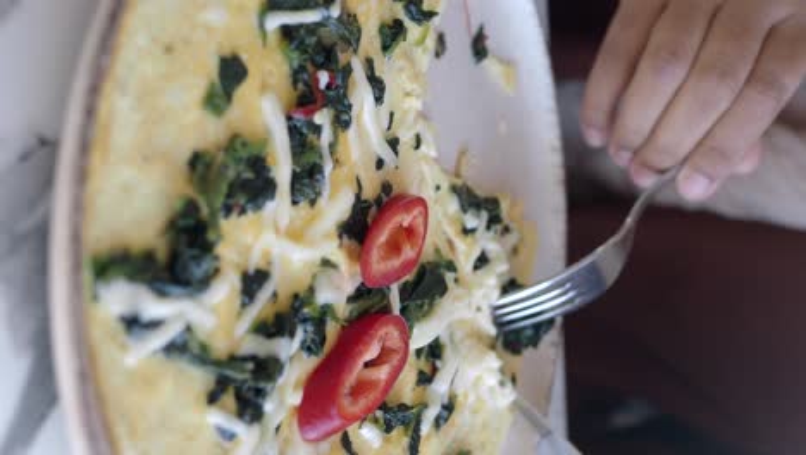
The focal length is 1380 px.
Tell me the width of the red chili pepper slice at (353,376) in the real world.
roughly 2.5 cm

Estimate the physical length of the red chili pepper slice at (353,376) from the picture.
roughly 5.4 cm

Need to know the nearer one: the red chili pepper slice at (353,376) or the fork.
the red chili pepper slice

